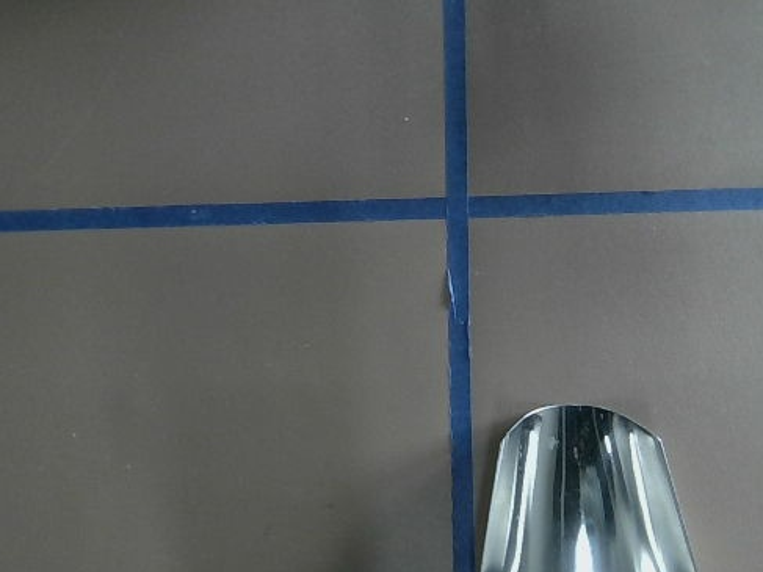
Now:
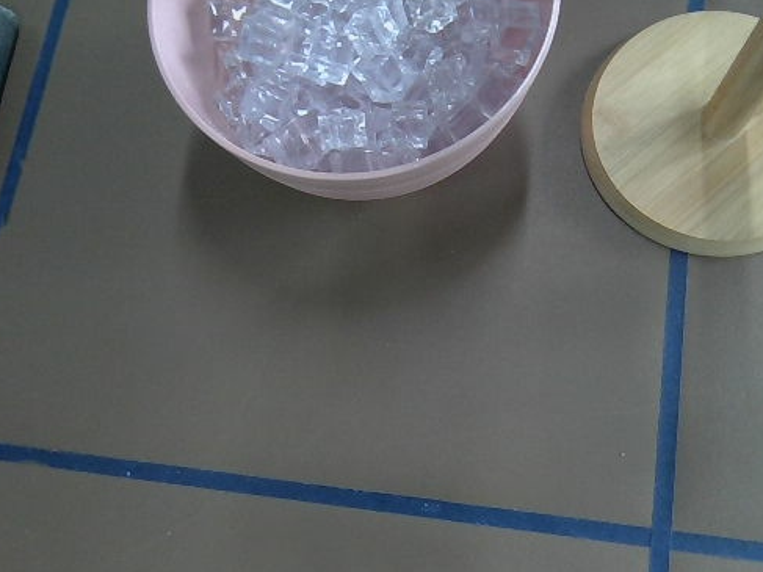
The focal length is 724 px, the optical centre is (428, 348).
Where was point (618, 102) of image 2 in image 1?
out of view
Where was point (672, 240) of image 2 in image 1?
out of view
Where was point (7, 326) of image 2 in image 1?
out of view
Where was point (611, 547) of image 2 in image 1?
[404, 225]
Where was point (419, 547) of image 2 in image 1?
[193, 259]
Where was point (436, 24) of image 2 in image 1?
out of view
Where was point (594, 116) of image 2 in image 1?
out of view
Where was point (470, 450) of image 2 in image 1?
[235, 142]
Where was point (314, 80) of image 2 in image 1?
out of view
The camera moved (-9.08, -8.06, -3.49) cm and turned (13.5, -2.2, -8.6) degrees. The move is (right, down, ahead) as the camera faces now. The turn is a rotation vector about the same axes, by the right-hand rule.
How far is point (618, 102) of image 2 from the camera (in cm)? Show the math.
Same point in image 1: out of view, so can't triangulate
Depth by eye ≈ 41.8 cm
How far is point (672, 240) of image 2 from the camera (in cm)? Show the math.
Same point in image 1: out of view, so can't triangulate
Depth by eye ≈ 40.5 cm
